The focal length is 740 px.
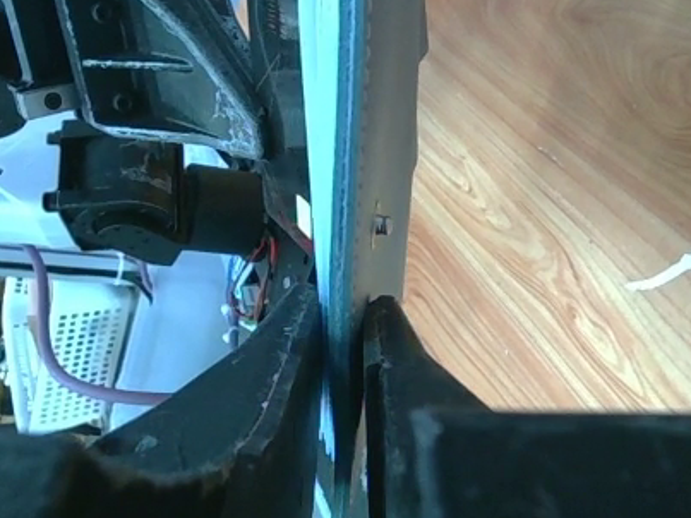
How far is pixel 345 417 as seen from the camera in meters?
0.118

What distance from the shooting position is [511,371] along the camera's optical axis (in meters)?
0.308

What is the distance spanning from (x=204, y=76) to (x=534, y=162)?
153mm

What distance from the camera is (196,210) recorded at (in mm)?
506

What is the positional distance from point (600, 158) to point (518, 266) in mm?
60

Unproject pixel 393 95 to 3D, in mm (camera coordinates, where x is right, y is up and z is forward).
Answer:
(7, 25, 110)

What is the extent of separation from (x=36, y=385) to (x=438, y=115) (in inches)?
29.94

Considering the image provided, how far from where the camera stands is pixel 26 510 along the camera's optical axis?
1.40 inches

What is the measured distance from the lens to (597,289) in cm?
27.0

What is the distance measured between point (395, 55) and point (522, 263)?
213 mm

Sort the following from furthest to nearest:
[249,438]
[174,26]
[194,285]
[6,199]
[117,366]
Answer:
1. [117,366]
2. [194,285]
3. [6,199]
4. [174,26]
5. [249,438]

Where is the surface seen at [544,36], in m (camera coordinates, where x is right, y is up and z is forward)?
(0.085, 0.095, 0.306)

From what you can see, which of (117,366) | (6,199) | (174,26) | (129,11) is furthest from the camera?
(117,366)

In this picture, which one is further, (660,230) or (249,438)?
(660,230)

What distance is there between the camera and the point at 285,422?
0.298 ft

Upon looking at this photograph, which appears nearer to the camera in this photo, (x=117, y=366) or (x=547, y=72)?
(x=547, y=72)

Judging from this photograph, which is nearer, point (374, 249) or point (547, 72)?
point (374, 249)

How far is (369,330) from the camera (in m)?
0.122

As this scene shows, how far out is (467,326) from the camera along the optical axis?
33.8 cm

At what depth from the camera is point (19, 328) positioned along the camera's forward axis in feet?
3.761

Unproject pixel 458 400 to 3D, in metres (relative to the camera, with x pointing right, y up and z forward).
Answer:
(0.014, -0.017, 0.090)

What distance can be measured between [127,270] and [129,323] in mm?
103
